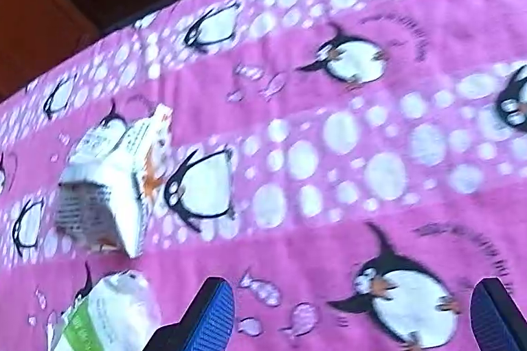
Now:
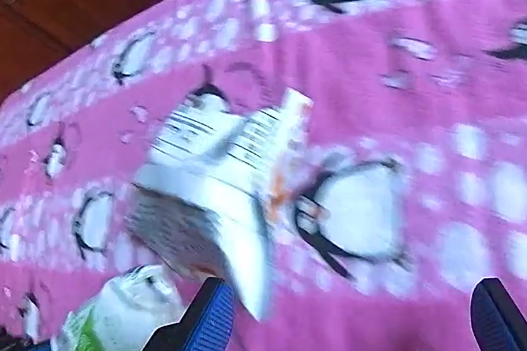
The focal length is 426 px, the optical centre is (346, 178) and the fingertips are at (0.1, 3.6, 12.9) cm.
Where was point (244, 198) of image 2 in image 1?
[126, 175]
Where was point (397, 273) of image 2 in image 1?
[228, 223]
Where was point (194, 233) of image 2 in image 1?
[96, 207]
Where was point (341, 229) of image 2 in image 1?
[192, 199]
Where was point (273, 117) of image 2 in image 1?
[147, 123]
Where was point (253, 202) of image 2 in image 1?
[132, 178]
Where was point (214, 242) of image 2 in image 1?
[108, 209]
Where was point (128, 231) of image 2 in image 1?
[54, 226]
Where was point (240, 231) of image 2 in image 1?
[123, 199]
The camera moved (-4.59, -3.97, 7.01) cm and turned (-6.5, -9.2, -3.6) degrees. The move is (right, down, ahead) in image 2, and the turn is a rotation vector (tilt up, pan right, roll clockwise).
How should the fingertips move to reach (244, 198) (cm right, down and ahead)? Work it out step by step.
In image 1: (126, 175)
Lens distortion: large, but it has little effect on this depth
With the camera's turn undone = (126, 175) rotated by (6.5, 9.2, 3.6) degrees = (207, 117)
Parallax in y = 117 − 198 = -81 px
Pixels from centre = 117 − 178 = -61 px
Depth = (focal length × move down − pixels from centre × move ahead) ÷ parallax = (426 × (-3.97) − (-61) × 7.01) ÷ (-81) = (-1691.22 − (-427.61)) ÷ (-81) = -1263.61 ÷ (-81) = 15.6 cm
Right of the camera = (x − centre x) × depth ÷ focal length = (244 − 346) × 15.6 ÷ 426 = -3.7 cm
Down from the camera = (y − centre y) × depth ÷ focal length = (198 − 178) × 15.6 ÷ 426 = 0.7 cm
Offset = (right, down, depth) − fingertips = (-3.7, 0.7, 15.6) − (0.1, 3.6, 12.9) = (-3.8, -2.9, 2.7) cm
If I closed now, would that point be between the fingertips? no
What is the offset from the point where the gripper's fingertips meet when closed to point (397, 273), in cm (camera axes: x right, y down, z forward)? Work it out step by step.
In image 1: (228, 223)
Lens distortion: small
With the camera's turn undone = (228, 223) rotated by (6.5, 9.2, 3.6) degrees = (299, 169)
Parallax in y = 169 − 273 = -104 px
Pixels from centre = 169 − 178 = -9 px
Depth = (focal length × move down − pixels from centre × move ahead) ÷ parallax = (426 × (-3.97) − (-9) × 7.01) ÷ (-104) = (-1691.22 − (-63.09)) ÷ (-104) = -1628.13 ÷ (-104) = 15.7 cm
Right of the camera = (x − centre x) × depth ÷ focal length = (397 − 346) × 15.7 ÷ 426 = 1.9 cm
Down from the camera = (y − centre y) × depth ÷ focal length = (273 − 178) × 15.7 ÷ 426 = 3.5 cm
Offset = (right, down, depth) − fingertips = (1.9, 3.5, 15.7) − (0.1, 3.6, 12.9) = (1.8, -0.1, 2.8) cm
If I closed now, would that point be between the fingertips? no
